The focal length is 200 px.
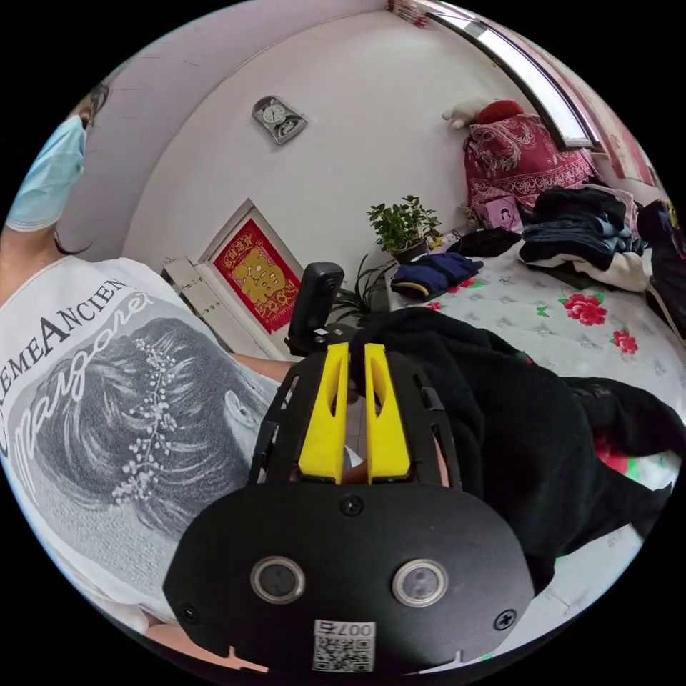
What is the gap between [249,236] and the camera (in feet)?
5.671

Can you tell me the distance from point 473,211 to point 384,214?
2.249 ft

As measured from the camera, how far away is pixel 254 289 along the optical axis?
2.102 meters

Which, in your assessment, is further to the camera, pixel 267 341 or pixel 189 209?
pixel 267 341

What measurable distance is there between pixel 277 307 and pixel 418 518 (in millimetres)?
2369

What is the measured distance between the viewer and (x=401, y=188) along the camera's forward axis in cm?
120.5

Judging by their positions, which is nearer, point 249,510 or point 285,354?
point 249,510

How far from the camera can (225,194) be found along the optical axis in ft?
4.387

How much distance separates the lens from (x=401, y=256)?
1.073 metres

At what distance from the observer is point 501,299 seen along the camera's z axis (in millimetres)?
560

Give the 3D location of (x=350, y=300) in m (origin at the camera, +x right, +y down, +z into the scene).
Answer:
(0.054, -0.410, 1.627)

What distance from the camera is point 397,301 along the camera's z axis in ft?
3.263

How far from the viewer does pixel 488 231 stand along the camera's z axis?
84.7 cm

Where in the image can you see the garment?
(514, 429)

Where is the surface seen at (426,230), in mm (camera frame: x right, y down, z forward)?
(481, -697, 993)

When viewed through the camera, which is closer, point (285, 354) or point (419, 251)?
point (419, 251)

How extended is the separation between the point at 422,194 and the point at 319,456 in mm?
1790

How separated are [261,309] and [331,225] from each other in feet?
4.264
